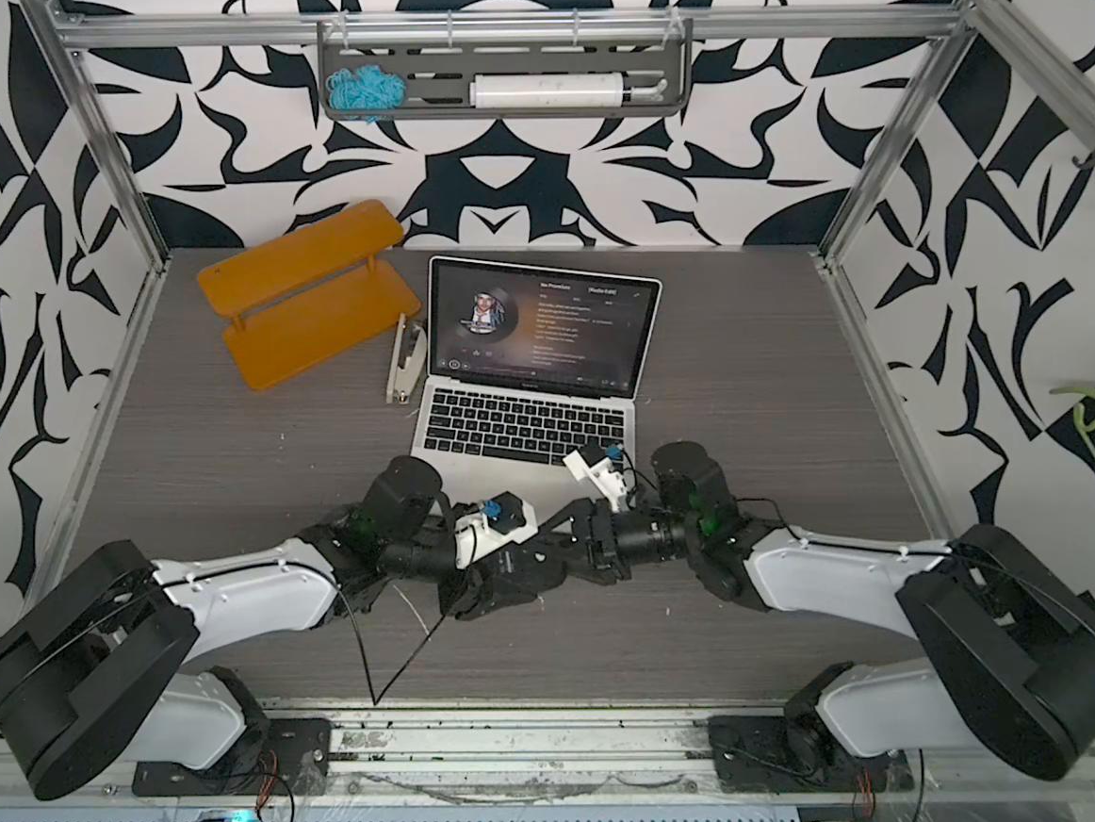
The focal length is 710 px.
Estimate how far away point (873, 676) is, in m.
0.609
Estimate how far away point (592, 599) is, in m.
0.862
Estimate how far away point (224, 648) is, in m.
0.530
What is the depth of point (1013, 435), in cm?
87.6
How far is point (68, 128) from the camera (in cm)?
101.2
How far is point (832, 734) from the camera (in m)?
0.637
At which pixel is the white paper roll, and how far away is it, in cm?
(588, 94), 91.5 cm
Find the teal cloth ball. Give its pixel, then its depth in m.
(371, 90), 0.921 m
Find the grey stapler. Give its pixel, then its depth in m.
(410, 346), 1.070 m
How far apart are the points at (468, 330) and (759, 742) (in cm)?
57.7
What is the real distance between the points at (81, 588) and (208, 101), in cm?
76.2
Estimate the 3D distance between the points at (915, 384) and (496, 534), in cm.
74.5
